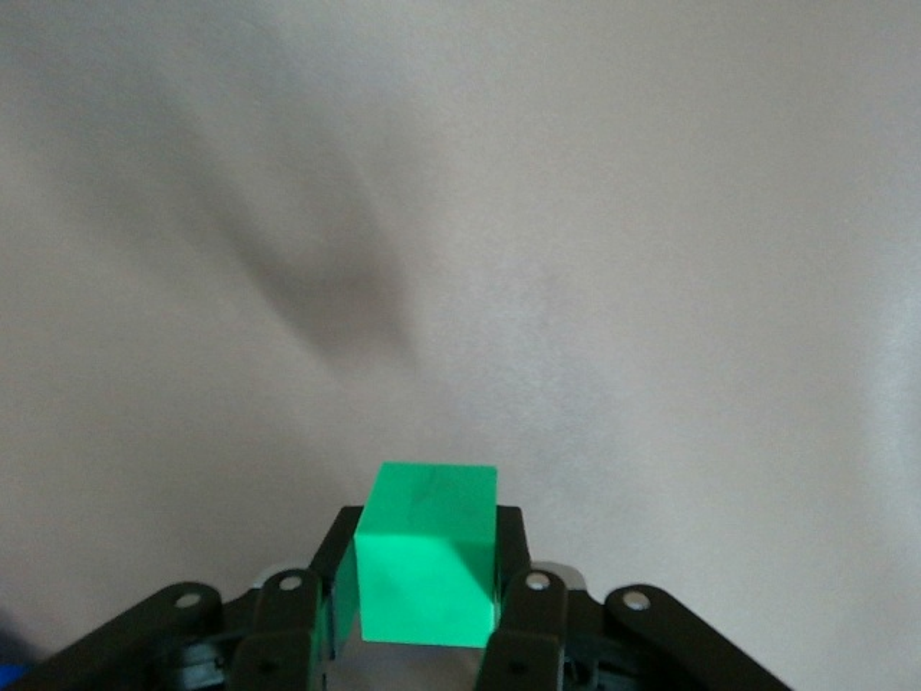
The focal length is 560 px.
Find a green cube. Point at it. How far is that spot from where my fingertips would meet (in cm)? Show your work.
Where the fingertips would meet: at (429, 562), depth: about 16.4 cm
Green cube: at (428, 553), depth: about 12.7 cm
Forward = object depth - fingertip depth = 12.7 - 16.4 = -3.7 cm
Right of the fingertips: about 0.2 cm
Down from the fingertips: about -1.6 cm
Straight-line distance = sqrt(forward^2 + right^2 + down^2) = sqrt((-3.7)^2 + 0.2^2 + (-1.6)^2) = 4.0 cm
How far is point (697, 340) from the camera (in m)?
0.250
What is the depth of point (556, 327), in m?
0.242
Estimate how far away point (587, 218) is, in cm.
22.6
